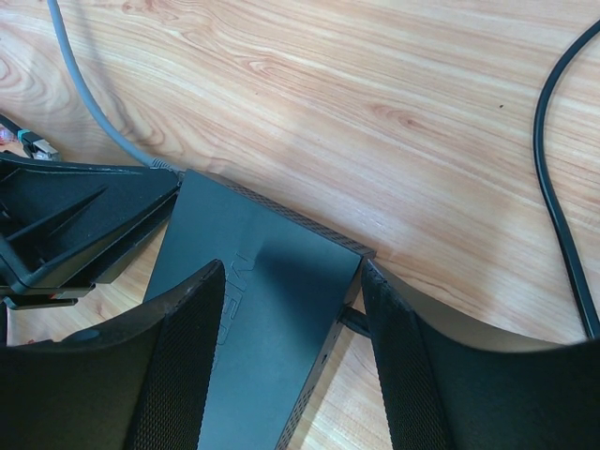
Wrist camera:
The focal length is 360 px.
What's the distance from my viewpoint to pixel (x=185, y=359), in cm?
About 9.8 centimeters.

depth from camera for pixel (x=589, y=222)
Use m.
Roughly 0.131 meters from the viewpoint.

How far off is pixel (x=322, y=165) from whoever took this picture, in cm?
Somewhere near 17.7 centimeters.

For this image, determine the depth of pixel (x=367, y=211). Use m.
Somewhere near 0.167 meters.

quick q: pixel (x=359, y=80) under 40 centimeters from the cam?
Yes

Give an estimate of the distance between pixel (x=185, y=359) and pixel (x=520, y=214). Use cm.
That's roughly 13.2 centimeters.

